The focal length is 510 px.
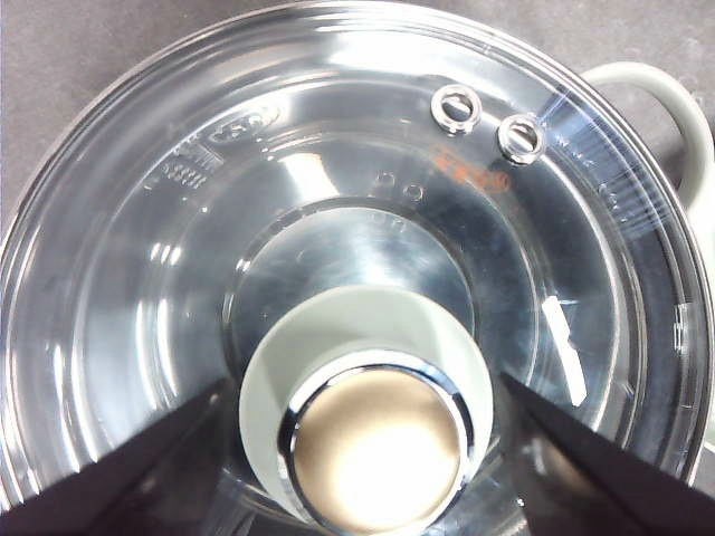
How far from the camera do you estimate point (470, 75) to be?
0.163 metres

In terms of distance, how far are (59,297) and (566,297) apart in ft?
0.685

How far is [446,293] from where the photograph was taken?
0.278 m

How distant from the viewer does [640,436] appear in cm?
19.1

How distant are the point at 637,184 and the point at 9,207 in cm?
32.4

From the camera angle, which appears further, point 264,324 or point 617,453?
point 264,324

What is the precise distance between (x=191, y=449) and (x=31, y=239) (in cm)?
10.6

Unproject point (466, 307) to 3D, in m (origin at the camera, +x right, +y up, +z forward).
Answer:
(0.052, -0.022, 0.277)

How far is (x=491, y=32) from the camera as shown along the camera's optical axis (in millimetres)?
163

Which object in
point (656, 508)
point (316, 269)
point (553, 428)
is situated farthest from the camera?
point (316, 269)

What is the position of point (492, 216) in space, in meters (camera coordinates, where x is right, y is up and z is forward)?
(0.060, 0.026, 0.255)

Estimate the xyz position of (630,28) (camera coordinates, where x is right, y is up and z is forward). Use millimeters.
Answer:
(159, 147, 313)

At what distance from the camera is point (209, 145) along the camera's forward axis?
0.194 meters

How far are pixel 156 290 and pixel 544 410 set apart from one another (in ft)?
0.593

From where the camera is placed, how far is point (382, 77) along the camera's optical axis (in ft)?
0.555

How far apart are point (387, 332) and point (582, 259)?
12.2 centimetres

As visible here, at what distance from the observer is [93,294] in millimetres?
187

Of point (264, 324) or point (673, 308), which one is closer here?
point (673, 308)

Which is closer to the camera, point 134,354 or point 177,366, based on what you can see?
point 134,354

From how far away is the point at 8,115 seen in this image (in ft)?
0.957

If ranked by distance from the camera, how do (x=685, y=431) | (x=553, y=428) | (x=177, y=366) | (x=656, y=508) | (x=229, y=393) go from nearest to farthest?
(x=656, y=508) → (x=553, y=428) → (x=229, y=393) → (x=685, y=431) → (x=177, y=366)

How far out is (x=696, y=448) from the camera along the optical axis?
0.180 meters

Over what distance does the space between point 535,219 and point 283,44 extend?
0.131 metres
